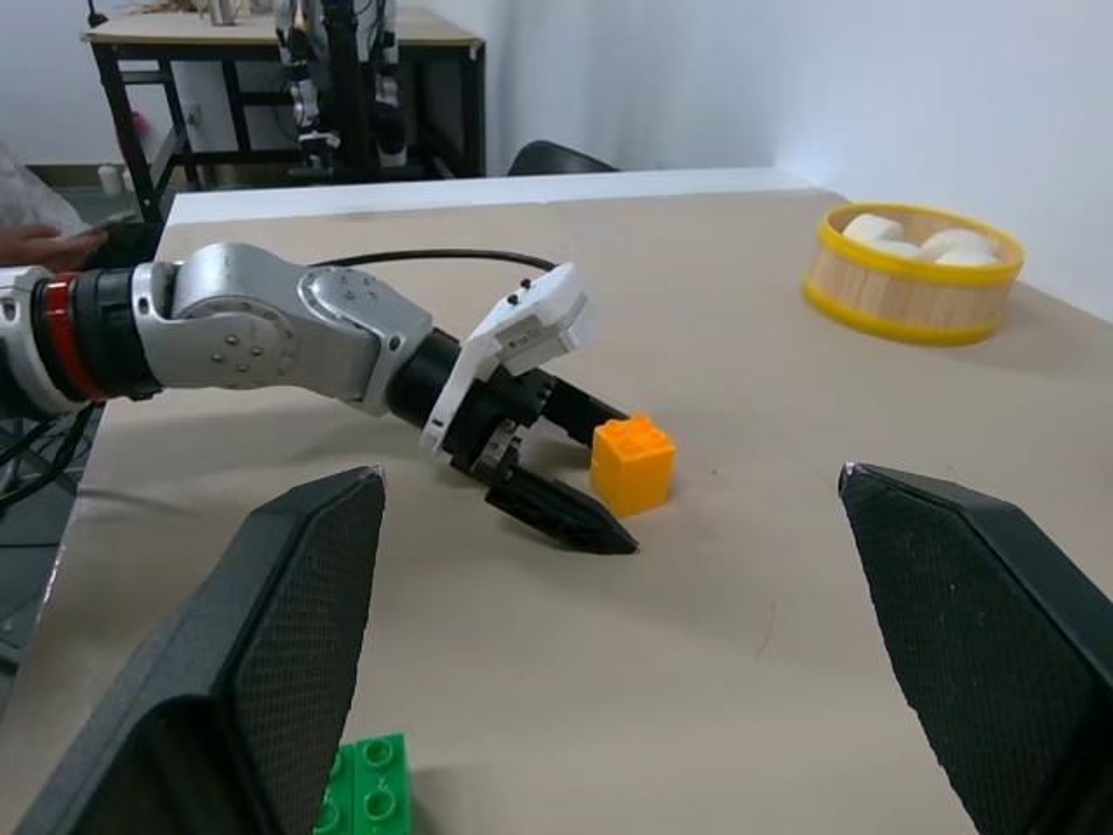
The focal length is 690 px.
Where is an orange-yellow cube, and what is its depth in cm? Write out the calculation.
Position in the image: (632, 451)
Endpoints: (633, 416), (633, 514)
Apparent size = 514 - 416 = 98 px
Actual size ≈ 4.9 cm
Distance = focal length × actual size / apparent size = 690 × 4.9 / 98 = 34.5 cm
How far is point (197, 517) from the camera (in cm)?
33.8
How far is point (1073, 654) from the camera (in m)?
0.060
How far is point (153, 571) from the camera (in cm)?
31.1
